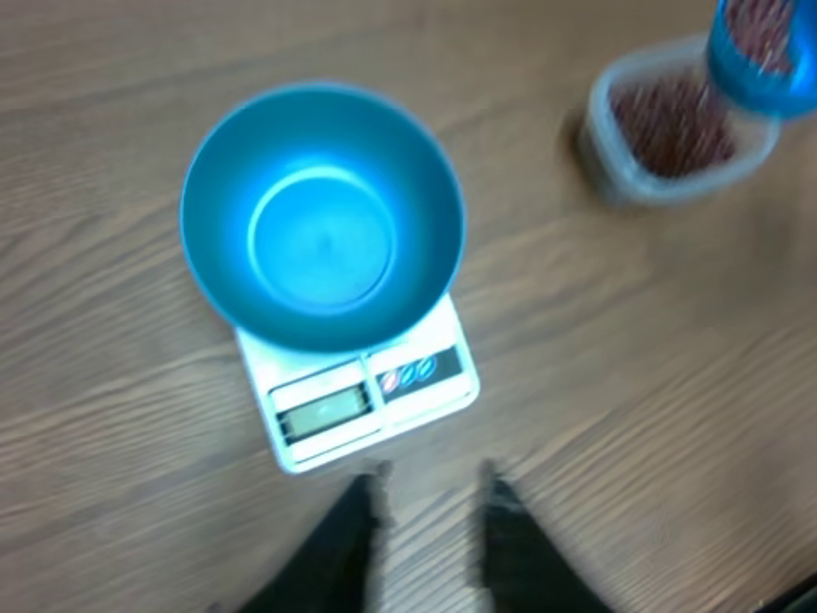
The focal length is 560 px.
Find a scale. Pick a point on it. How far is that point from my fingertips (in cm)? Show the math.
Where the fingertips would meet: at (432, 503), depth: about 9.5 cm
Scale: at (342, 401), depth: about 39.3 cm
Ahead = object depth - fingertip depth = 39.3 - 9.5 = 29.8 cm
Right of the fingertips: about -6.7 cm
Down from the fingertips: about 3.2 cm
Total distance = sqrt(ahead^2 + right^2 + down^2) = sqrt(29.8^2 + (-6.7)^2 + 3.2^2) = 30.7 cm
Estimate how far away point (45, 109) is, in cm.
39.4
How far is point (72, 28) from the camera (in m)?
0.407
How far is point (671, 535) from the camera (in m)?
0.457
